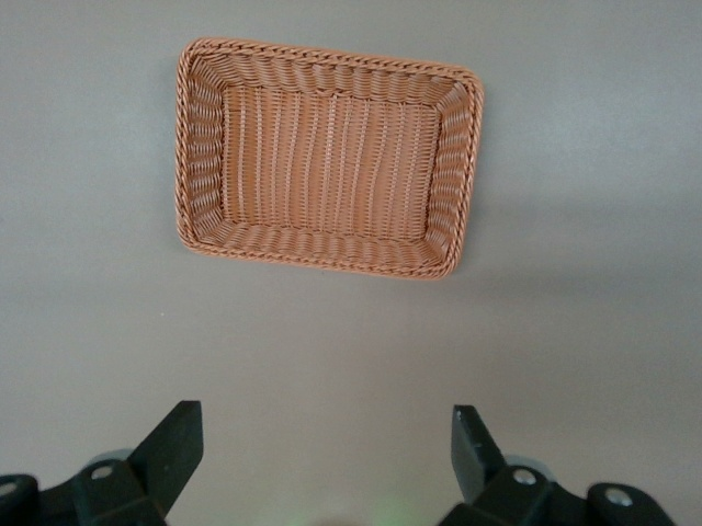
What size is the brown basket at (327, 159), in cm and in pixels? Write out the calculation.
Actual span ≈ 34.3 cm
Opposite edges: (177, 141), (472, 176)
Apparent span = √((472 − 177)² + (176 − 141)²) = 297 px
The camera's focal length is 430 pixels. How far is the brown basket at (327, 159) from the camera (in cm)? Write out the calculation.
Depth = focal length × actual span / apparent span = 430 × 34.3 / 297 = 49.7 cm
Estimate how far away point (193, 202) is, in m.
0.52
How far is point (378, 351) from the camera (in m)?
0.61
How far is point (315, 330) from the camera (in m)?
0.60
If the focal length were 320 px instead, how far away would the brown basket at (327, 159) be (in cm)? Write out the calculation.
Depth = focal length × actual span / apparent span = 320 × 34.3 / 297 = 37.0 cm
